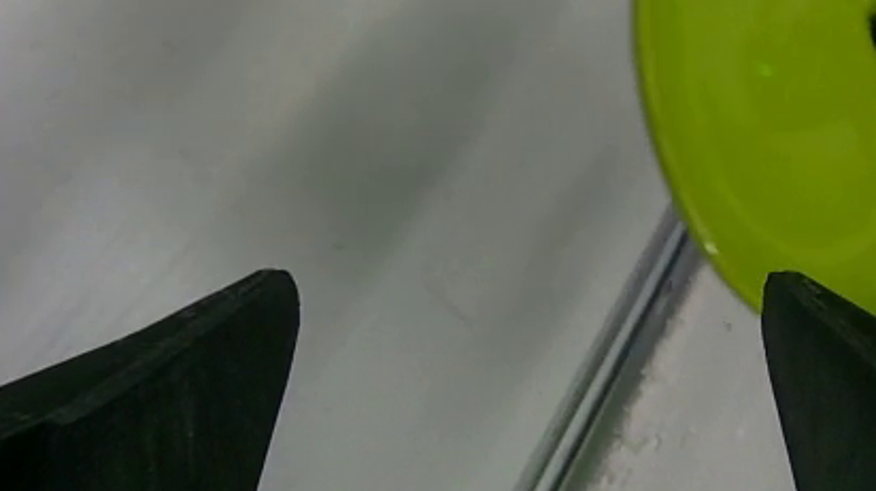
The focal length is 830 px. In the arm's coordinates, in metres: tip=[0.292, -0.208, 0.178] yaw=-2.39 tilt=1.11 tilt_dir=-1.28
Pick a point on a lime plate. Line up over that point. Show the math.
Lime plate: pixel (823, 160)
Going straight down, the gripper lands at: (186, 265)
Gap right in the image ≈ 0.117 m
Gap up in the image ≈ 0.030 m
Image right, in the arm's axes = (cos(yaw), sin(yaw)) = (cos(-2.39), sin(-2.39)) = (-0.731, -0.683)
Image up, in the arm's axes = (-sin(yaw), cos(yaw)) = (0.683, -0.731)
Move = gap right × image right + gap up × image up = 0.117 × (-0.731, -0.683) + 0.030 × (0.683, -0.731) = (-0.065, -0.102) m
Target = tip + move = (0.292, -0.208) + (-0.065, -0.102) = (0.227, -0.310) m
Length of the move = √((-0.065)² + (-0.102)²) = 0.121 m
Lined up to begin with (within 0.02 m)? 0.121 ≥ 0.02, so no
